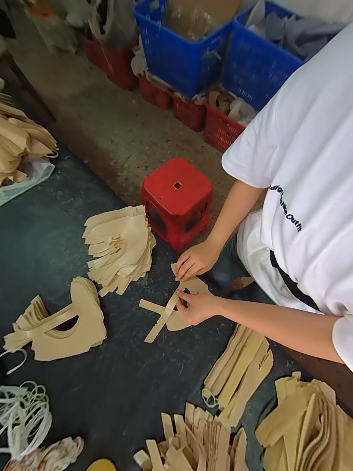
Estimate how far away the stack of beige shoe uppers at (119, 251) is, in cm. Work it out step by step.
Opposite edges: (121, 208), (121, 295)
Physical size ~ 25.3 cm
Apparent size = 295 - 208 = 87 px
Focal length ~ 160 px
Distance = focal length * physical size / apparent size = 160 * 25.3 / 87 = 46.5 cm
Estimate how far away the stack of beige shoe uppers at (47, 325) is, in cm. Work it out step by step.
Opposite edges: (3, 347), (99, 301)
Physical size ~ 26.1 cm
Apparent size = sqrt((99 - 3)**2 + (347 - 301)**2) = 106 px
Distance = focal length * physical size / apparent size = 160 * 26.1 / 106 = 39.4 cm
